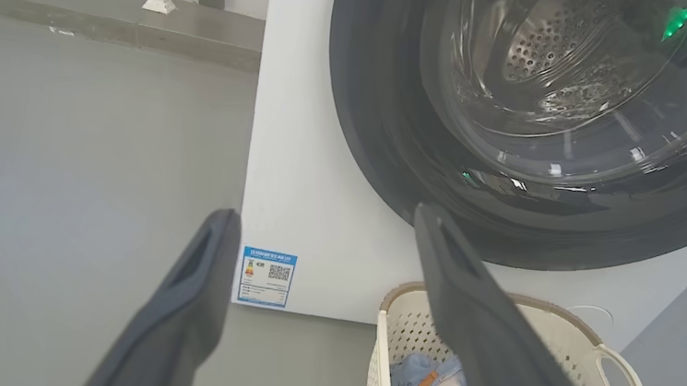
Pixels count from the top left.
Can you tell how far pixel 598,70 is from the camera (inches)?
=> 18.0 inches.
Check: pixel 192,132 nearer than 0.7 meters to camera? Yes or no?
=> No.
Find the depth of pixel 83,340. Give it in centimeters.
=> 53.7 centimeters.
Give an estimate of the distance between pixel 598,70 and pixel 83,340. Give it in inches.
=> 24.8 inches.
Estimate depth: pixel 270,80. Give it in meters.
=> 0.405 meters.
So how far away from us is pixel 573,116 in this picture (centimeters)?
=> 48.6 centimeters.
